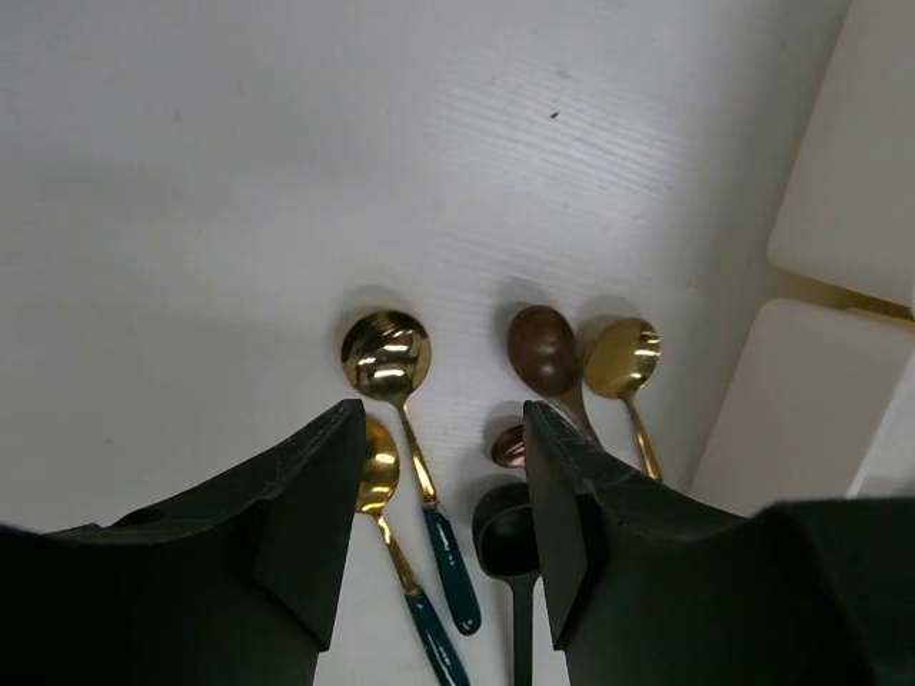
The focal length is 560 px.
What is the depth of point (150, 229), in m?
0.218
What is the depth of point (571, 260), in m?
0.256
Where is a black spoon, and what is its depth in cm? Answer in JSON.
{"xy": [503, 518], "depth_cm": 26.7}
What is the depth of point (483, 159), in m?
0.236
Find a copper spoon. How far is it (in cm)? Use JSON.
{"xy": [545, 358], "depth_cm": 24.8}
